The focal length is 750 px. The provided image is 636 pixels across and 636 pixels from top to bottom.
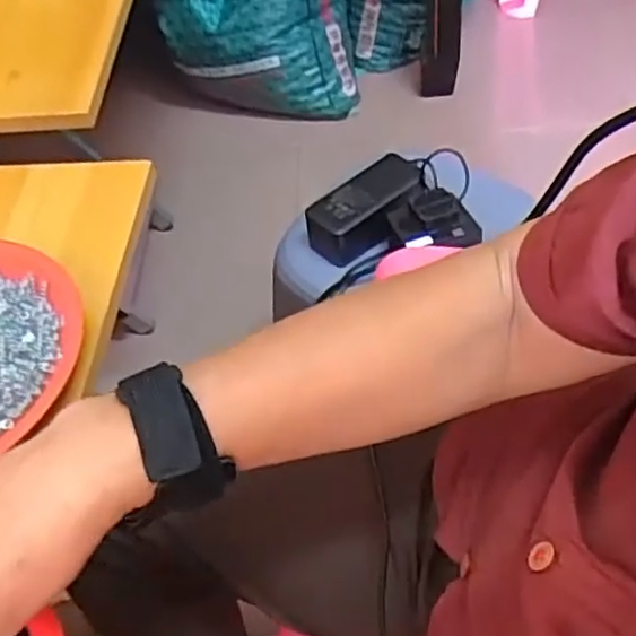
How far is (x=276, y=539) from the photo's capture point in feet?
1.583

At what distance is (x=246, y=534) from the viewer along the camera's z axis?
0.485 metres

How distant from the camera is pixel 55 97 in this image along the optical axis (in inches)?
53.76

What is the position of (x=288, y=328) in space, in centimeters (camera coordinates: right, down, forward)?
(-1.1, 0.6, 33.5)

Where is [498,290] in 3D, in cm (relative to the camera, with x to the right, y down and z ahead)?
(8.2, -1.1, 33.0)

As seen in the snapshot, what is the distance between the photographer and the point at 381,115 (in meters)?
1.474

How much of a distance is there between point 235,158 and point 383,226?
824 mm

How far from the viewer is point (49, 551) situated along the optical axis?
0.286 m

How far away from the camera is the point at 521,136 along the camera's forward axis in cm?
149.5

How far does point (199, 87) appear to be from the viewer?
4.716ft

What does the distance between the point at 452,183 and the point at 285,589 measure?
0.463m

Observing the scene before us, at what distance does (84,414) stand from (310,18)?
120.1cm

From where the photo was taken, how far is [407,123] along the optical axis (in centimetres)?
149.3

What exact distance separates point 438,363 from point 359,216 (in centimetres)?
43.8

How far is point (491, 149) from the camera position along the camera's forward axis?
1509mm

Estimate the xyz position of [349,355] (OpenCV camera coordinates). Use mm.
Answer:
(15, 18, 324)
